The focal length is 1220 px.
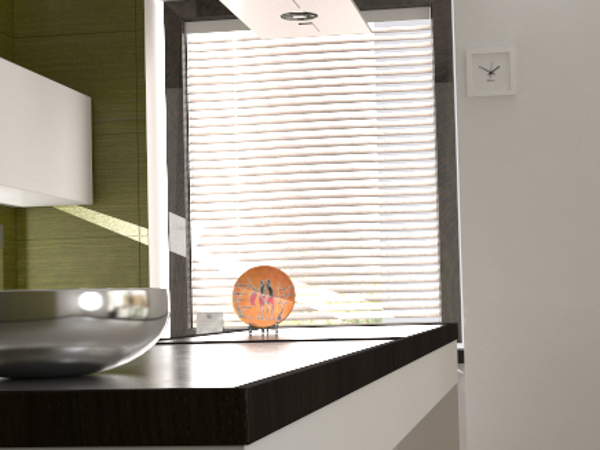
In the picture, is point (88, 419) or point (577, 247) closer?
point (88, 419)

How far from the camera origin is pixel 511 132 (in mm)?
4532

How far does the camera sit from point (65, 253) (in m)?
4.96

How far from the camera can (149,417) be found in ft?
3.79

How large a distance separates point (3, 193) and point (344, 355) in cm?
288

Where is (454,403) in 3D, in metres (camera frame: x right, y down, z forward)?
(0.51, 0.59, 3.98)

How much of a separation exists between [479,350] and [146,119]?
63.7 inches

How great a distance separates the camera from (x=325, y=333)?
10.6 feet

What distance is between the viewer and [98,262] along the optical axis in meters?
4.93

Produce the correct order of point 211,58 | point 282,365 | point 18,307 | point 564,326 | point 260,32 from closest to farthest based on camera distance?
point 18,307 < point 282,365 < point 260,32 < point 564,326 < point 211,58

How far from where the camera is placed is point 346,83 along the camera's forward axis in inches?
196

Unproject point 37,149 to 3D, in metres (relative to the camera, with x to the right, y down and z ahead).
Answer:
(-0.94, -0.27, 4.42)

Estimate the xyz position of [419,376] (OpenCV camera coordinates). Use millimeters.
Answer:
(270, 343, 2755)

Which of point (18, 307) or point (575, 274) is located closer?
point (18, 307)

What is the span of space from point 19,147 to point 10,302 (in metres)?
2.98

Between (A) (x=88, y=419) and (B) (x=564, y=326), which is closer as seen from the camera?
(A) (x=88, y=419)

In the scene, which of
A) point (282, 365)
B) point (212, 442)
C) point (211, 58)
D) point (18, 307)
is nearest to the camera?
point (212, 442)

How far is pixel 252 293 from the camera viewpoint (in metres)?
3.47

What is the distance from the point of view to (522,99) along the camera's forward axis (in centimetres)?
453

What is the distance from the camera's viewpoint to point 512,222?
14.8 ft

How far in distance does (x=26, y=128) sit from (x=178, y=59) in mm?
943

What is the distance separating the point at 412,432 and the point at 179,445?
2.93 metres

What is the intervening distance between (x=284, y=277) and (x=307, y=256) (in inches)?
59.0
